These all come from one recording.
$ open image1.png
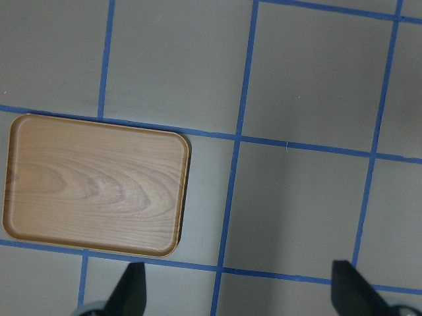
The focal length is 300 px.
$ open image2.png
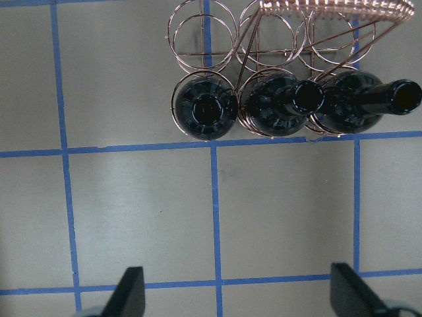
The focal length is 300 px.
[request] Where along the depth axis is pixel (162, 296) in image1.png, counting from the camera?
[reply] Approx. 55.5 centimeters
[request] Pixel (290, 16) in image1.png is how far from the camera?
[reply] Approx. 52.3 centimeters
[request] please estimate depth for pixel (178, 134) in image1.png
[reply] Approx. 53.3 centimeters
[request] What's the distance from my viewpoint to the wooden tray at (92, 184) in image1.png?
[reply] Approx. 53.7 centimeters
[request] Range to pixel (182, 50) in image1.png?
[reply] Approx. 52.5 centimeters
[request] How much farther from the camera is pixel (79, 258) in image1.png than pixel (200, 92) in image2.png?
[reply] 22.2 centimeters
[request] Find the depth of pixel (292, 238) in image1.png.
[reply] Approx. 55.0 centimeters
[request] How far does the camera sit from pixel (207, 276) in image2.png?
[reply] Approx. 52.2 centimeters
